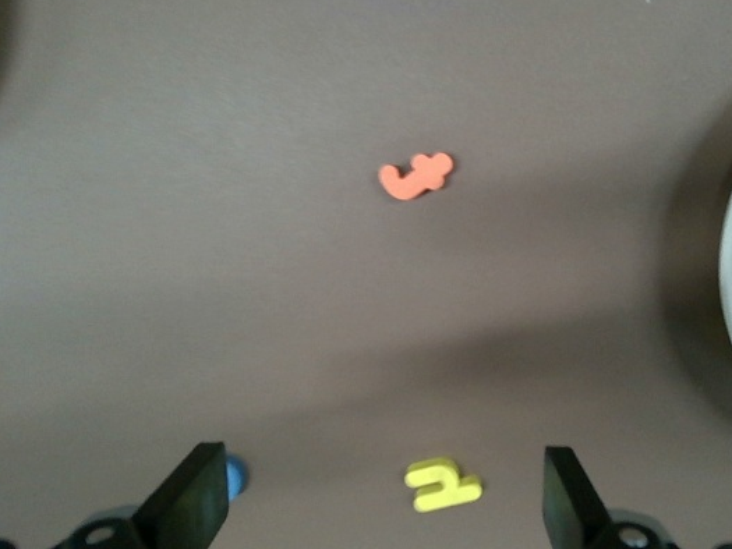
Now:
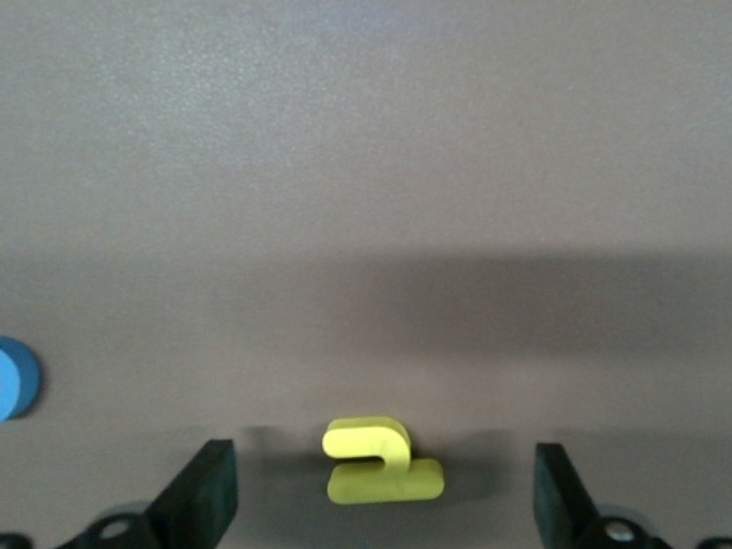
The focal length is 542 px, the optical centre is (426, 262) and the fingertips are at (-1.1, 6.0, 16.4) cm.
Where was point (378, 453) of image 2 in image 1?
[439, 479]
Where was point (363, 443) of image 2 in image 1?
[430, 476]
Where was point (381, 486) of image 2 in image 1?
[444, 498]
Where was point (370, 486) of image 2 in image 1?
[438, 499]
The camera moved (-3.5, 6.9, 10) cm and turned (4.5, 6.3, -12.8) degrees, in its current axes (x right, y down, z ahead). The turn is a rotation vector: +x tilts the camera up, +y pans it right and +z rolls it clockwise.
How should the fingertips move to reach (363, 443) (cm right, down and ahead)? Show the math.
Match in image 1: (430, 476)
Lens distortion: small
With the camera's turn undone = (430, 476) rotated by (-4.5, -6.3, 12.8) degrees = (315, 518)
Shift in y = 518 - 443 = 75 px
Pixels from centre = 518 - 262 = 256 px
Depth = (focal length * move down - pixels from centre * move ahead) / shift = (542 * 6.9 - 256 * 10) / 75 = (3739.8 - 2560) / 75 = 1179.8 / 75 = 15.7 cm
Right of the camera = (x - centre x) * depth / focal length = (363 - 426) * 15.7 / 542 = -1.8 cm
Down from the camera = (y - centre y) * depth / focal length = (443 - 262) * 15.7 / 542 = 5.2 cm
Offset = (right, down, depth) - fingertips = (-1.8, 5.2, 15.7) - (-1.1, 6.0, 16.4) = (-0.7, -0.8, -0.7) cm
Between the fingers? yes
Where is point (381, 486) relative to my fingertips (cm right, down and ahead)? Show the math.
Match in image 1: (444, 498)
Lens distortion: small
With the camera's turn undone = (444, 498) rotated by (-4.5, -6.3, 12.8) degrees = (324, 544)
Shift in y = 544 - 486 = 58 px
Pixels from centre = 544 - 262 = 282 px
Depth = (focal length * move down - pixels from centre * move ahead) / shift = (542 * 6.9 - 282 * 10) / 58 = (3739.8 - 2820) / 58 = 919.8 / 58 = 15.9 cm
Right of the camera = (x - centre x) * depth / focal length = (381 - 426) * 15.9 / 542 = -1.3 cm
Down from the camera = (y - centre y) * depth / focal length = (486 - 262) * 15.9 / 542 = 6.6 cm
Offset = (right, down, depth) - fingertips = (-1.3, 6.6, 15.9) - (-1.1, 6.0, 16.4) = (-0.2, 0.6, -0.5) cm
Between the fingers? yes
